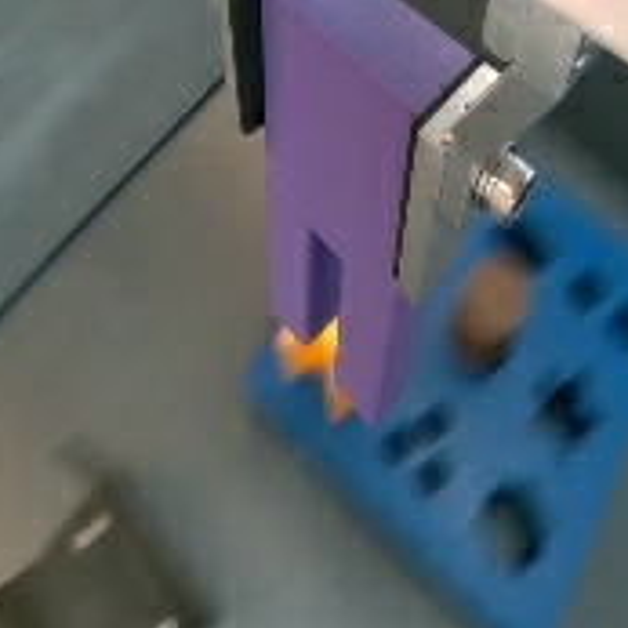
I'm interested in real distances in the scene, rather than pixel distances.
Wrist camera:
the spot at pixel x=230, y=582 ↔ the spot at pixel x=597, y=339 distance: 28.9 centimetres.
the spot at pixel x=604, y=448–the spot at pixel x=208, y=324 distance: 30.0 centimetres.
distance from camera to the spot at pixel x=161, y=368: 46.0 centimetres.
